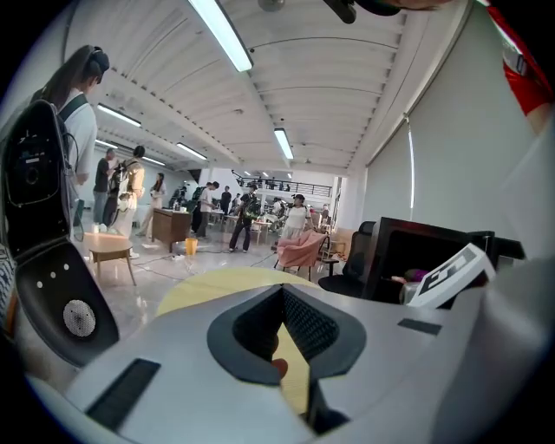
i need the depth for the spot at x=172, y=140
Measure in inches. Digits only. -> 120.2
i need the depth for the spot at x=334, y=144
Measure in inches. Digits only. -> 104.5
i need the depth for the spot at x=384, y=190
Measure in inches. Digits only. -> 68.5
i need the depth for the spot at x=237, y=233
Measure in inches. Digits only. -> 114.0
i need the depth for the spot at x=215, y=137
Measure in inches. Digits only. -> 120.0
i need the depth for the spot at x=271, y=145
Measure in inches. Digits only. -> 127.5
